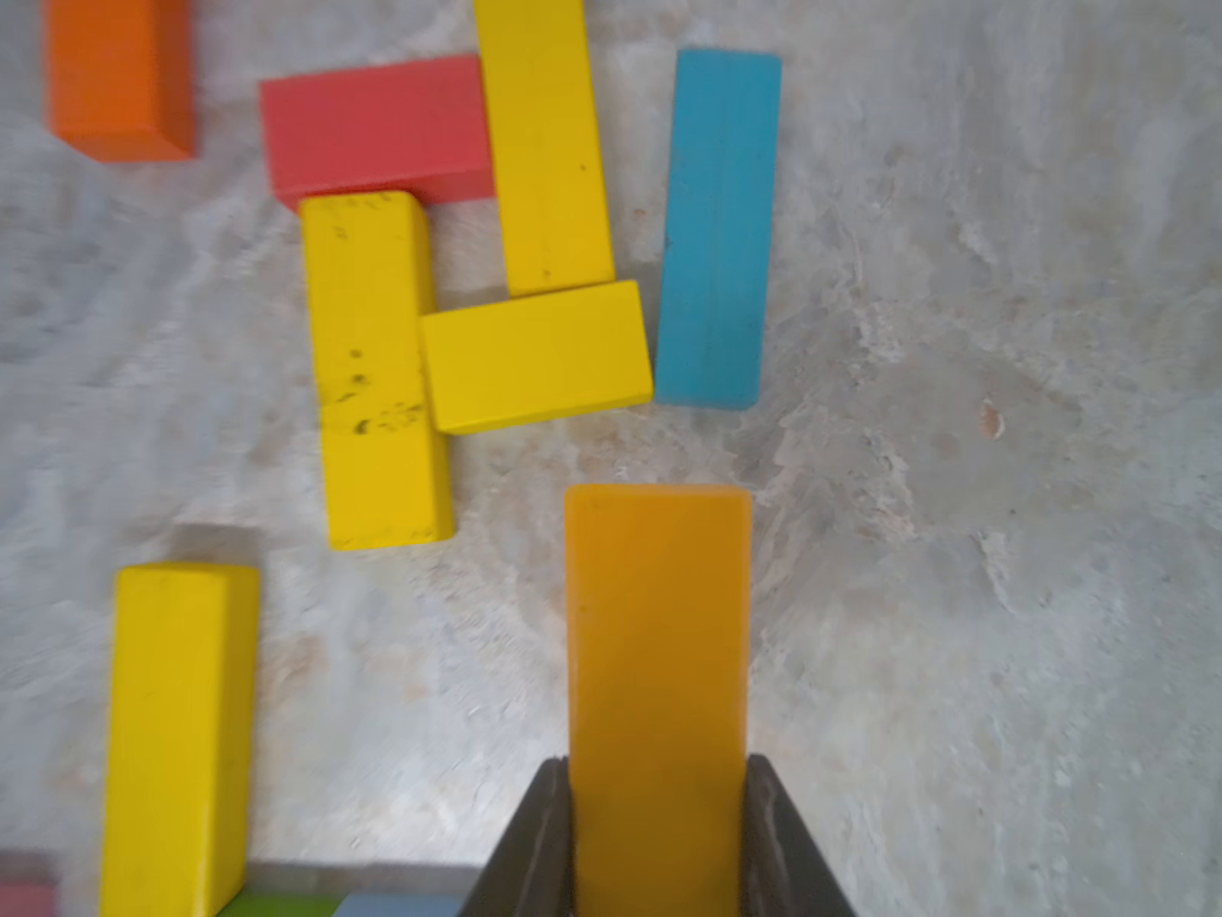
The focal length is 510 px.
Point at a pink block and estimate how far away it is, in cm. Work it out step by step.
Pixel: (375, 128)
Endpoints: (266, 152), (486, 124)
Span in the image = sqrt((486 - 266)**2 + (152 - 124)**2) = 222 px
Physical span ~ 6.1 cm
Depth = focal length * physical span / span in the image = 510 * 6.1 / 222 = 14.0 cm
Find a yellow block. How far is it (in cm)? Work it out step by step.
Pixel: (654, 542)
Endpoints: (570, 701), (746, 701)
Span in the image = 746 - 570 = 176 px
Physical span ~ 2.8 cm
Depth = focal length * physical span / span in the image = 510 * 2.8 / 176 = 8.1 cm
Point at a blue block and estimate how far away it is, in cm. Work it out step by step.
Pixel: (726, 106)
Endpoints: (666, 225), (771, 233)
Span in the image = sqrt((771 - 666)**2 + (233 - 225)**2) = 105 px
Physical span ~ 3.0 cm
Depth = focal length * physical span / span in the image = 510 * 3.0 / 105 = 14.6 cm
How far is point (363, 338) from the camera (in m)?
0.14
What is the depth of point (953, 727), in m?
0.16
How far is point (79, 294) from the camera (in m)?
0.16
